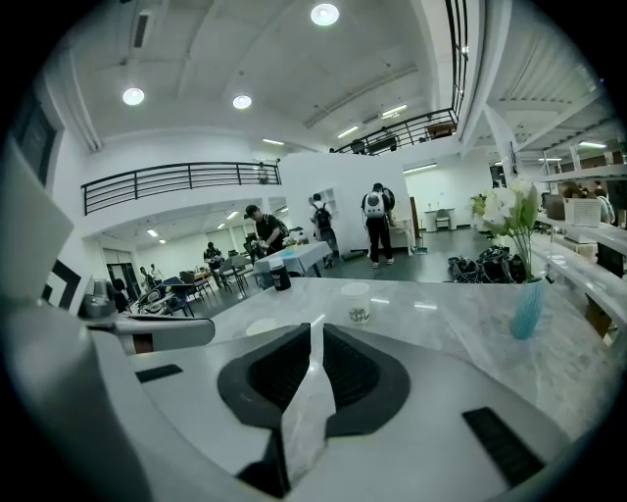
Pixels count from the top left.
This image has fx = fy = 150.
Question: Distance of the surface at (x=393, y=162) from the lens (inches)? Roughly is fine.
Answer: ~116 in.

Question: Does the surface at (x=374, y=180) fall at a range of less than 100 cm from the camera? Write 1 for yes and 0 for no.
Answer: 0

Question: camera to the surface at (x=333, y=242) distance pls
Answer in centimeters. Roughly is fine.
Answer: ~381 cm.

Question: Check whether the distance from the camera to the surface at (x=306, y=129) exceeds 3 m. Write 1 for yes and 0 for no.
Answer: 1

